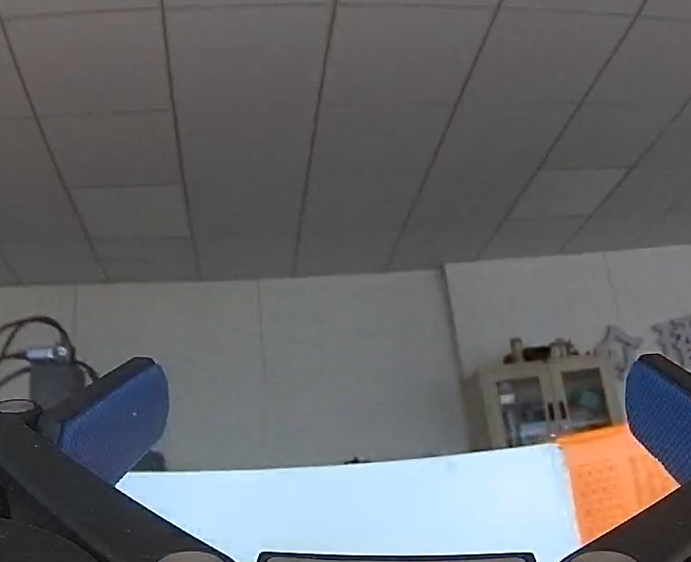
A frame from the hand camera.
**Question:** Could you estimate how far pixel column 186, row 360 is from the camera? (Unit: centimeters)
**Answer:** 415.2 centimeters.

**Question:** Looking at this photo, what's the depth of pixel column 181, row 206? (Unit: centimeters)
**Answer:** 347.6 centimeters.

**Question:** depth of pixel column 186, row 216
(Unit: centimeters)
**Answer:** 356.7 centimeters.

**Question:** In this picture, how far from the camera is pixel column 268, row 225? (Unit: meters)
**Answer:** 3.755 meters.

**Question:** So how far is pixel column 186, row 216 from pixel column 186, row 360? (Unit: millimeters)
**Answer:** 1003 millimeters.

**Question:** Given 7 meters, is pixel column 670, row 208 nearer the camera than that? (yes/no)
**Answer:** Yes.

